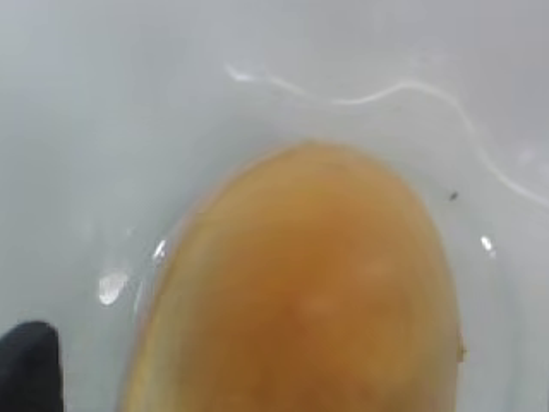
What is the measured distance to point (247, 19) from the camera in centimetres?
17.3

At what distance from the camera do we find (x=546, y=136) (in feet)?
0.63

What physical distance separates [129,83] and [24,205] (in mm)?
33

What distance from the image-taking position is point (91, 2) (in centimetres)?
15.9

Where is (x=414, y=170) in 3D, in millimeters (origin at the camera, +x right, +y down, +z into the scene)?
(32, -8, 192)

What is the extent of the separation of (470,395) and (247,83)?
8.6 centimetres

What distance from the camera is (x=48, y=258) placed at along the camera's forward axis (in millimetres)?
182

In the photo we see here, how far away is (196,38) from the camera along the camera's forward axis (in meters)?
0.17

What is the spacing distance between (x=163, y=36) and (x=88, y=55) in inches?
0.60

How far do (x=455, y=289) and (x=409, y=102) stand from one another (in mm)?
43

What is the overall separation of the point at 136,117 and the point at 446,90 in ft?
0.23

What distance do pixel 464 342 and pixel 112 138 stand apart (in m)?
0.09

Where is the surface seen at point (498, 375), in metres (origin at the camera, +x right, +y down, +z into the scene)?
(0.051, 0.038, 0.193)

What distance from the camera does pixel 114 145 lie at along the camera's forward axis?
18.2 cm

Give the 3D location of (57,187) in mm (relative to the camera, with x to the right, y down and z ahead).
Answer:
(-46, -4, 180)

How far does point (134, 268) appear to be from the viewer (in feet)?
0.61

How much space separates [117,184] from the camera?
185 millimetres

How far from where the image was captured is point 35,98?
0.543ft
